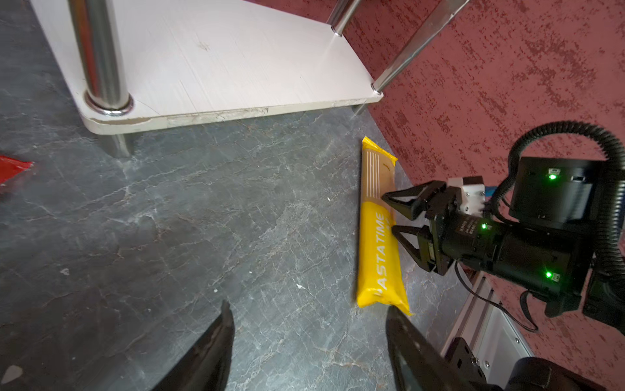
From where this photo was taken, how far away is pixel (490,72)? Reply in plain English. About 43.4 centimeters.
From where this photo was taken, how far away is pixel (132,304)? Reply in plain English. About 18.3 centimeters.
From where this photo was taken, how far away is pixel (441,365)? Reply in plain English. About 6.4 centimeters.
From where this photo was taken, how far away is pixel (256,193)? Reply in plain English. About 29.0 centimeters.
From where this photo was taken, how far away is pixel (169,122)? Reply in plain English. About 20.7 centimeters.
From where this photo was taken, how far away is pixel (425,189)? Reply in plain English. About 29.7 centimeters.
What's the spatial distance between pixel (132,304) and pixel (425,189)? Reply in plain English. I'd say 33.7 centimeters.
